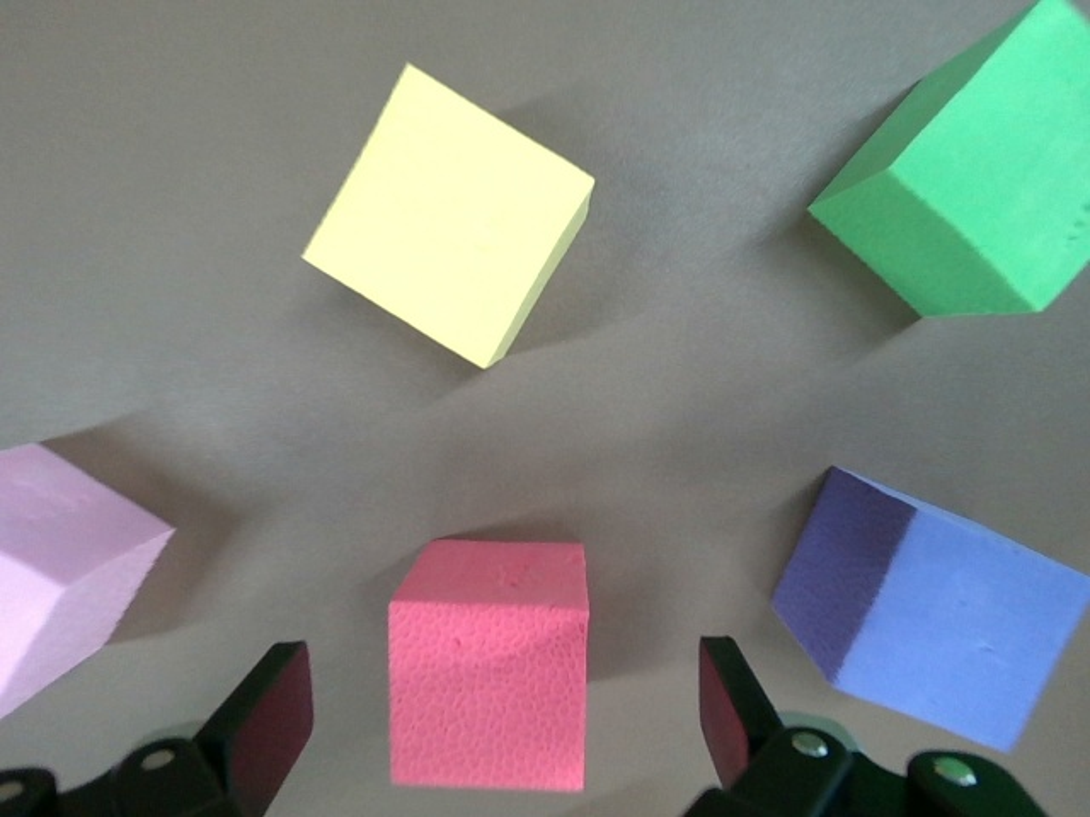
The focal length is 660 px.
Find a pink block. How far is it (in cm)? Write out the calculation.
Pixel: (489, 617)
Opposite edges: (391, 662), (585, 667)
Size in pixels = sqrt((585 - 391)^2 + (667 - 662)^2) = 194 px
Real size ≈ 5.9 cm
Depth = focal length * real size / size in pixels = 660 * 5.9 / 194 = 20.1 cm
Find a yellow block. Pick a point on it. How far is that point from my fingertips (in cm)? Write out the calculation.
Where the fingertips would meet: at (505, 651), depth ≈ 16.4 cm
Yellow block: at (452, 220), depth ≈ 18.0 cm
Forward = object depth - fingertip depth = 18.0 - 16.4 = 1.6 cm
Right of the fingertips ≈ -1.6 cm
Down from the fingertips ≈ -11.2 cm
Total distance = sqrt(forward^2 + right^2 + down^2) = sqrt(1.6^2 + (-1.6)^2 + (-11.2)^2) = 11.4 cm
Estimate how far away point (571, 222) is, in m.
0.189
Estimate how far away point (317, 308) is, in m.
0.246
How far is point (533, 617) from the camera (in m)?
0.195
